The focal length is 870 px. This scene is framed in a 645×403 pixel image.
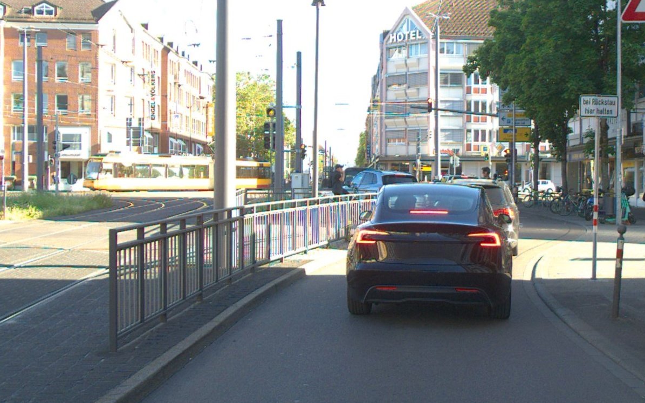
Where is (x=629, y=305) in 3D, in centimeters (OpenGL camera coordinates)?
(362, -117, -1006)

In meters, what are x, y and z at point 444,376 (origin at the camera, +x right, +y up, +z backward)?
(0.96, -1.31, -6.82)

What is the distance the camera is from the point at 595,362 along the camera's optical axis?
732 cm

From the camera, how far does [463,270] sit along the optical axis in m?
8.94

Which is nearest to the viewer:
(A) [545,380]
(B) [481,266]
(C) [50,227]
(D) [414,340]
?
(A) [545,380]

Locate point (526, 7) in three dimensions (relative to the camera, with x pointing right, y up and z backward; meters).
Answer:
(9.13, 8.27, -38.30)

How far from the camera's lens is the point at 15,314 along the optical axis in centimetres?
939

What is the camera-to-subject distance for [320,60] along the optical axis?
16674mm

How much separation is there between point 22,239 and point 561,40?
20.2 m

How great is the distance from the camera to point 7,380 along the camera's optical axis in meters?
6.27

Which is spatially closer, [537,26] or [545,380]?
[545,380]

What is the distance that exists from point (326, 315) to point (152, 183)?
7233 cm

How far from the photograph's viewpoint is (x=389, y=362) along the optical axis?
732 centimetres

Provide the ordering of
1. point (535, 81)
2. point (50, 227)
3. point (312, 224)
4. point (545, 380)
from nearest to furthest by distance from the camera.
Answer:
1. point (545, 380)
2. point (312, 224)
3. point (50, 227)
4. point (535, 81)

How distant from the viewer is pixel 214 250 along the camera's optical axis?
34.2 feet

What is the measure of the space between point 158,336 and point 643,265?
32.1 feet

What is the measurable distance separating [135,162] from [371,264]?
7196 centimetres

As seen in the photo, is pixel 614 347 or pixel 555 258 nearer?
pixel 614 347

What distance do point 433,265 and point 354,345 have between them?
133cm

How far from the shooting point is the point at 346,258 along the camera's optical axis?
1593 centimetres

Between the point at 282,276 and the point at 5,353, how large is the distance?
5.36 m

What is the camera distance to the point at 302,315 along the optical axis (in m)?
9.69

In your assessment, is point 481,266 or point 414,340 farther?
point 481,266
